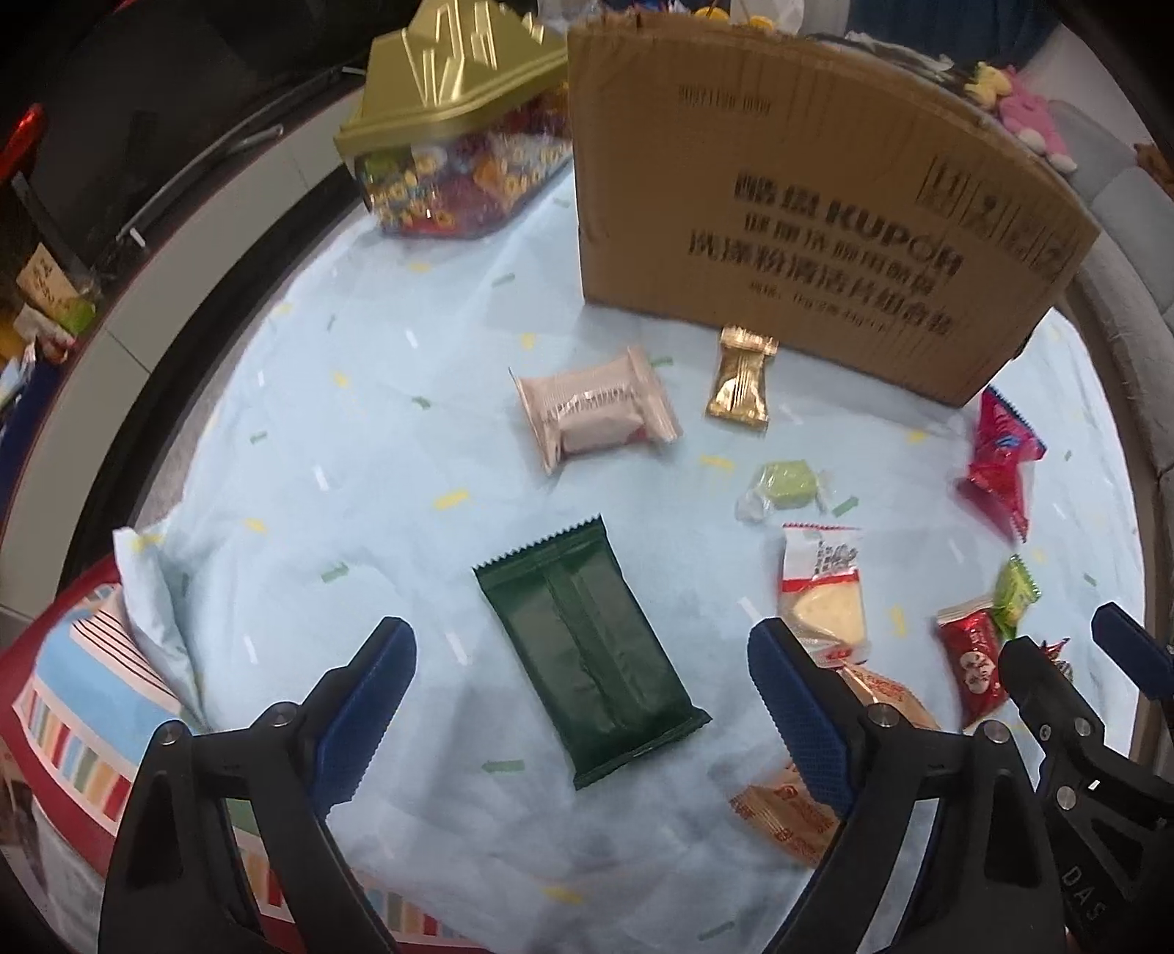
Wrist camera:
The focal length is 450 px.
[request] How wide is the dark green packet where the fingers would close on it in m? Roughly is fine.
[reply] 0.05 m
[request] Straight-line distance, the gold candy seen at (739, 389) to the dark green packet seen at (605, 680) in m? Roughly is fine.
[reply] 0.14 m
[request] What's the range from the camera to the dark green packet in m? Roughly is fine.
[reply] 0.15 m
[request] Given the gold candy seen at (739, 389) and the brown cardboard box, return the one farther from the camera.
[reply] The gold candy
